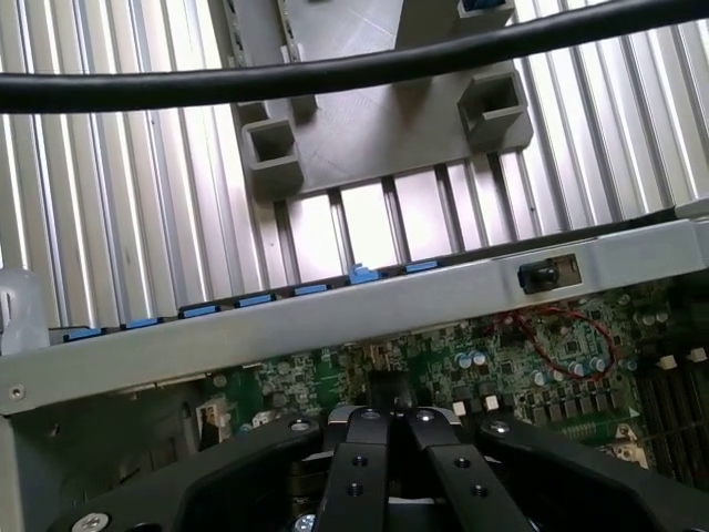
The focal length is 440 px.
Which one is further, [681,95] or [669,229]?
[681,95]

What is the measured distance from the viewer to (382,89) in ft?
1.025

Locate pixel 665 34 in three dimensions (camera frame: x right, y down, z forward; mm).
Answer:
(239, -181, 332)

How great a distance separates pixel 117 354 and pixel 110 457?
7.7cm

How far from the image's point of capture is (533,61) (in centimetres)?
32.6

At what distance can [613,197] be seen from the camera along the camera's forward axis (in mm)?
316

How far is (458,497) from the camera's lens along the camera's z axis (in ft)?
0.245

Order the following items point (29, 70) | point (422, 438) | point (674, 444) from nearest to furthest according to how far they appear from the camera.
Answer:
point (422, 438)
point (674, 444)
point (29, 70)

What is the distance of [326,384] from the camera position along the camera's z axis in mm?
280

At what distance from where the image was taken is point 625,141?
0.321 meters

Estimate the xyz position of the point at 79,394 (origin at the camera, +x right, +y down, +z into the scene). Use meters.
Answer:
(-0.082, 0.037, 0.129)

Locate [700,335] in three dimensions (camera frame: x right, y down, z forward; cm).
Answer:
(22.6, 4.2, 28.1)

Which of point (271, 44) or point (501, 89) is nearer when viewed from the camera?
point (501, 89)

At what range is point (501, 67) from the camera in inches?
12.42

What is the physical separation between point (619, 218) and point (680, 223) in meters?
0.199

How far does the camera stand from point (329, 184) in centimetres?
30.7

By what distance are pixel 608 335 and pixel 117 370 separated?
0.284 metres

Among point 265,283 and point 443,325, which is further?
point 265,283

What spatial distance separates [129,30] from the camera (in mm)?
319

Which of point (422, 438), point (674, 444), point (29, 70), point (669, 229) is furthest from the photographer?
point (29, 70)

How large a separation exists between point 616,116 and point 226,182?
29.2 centimetres

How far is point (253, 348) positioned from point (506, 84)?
0.244m

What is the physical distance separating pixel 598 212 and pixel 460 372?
0.517 feet
